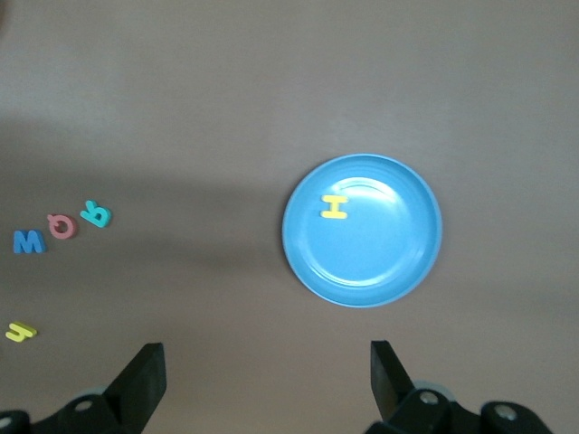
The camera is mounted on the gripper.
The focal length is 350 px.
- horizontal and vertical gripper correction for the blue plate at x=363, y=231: 4.2 inches right; 0.4 inches up
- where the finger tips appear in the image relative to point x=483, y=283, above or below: below
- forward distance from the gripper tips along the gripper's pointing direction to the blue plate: 11.7 inches
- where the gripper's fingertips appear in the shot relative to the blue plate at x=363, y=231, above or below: below
